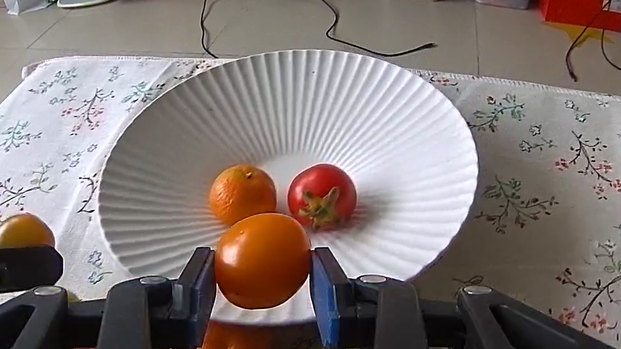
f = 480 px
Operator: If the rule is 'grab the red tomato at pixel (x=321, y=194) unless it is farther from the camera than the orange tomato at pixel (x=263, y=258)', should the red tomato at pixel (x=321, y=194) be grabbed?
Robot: no
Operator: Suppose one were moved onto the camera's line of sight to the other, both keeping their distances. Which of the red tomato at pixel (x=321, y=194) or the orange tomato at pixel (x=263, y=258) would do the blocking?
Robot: the orange tomato
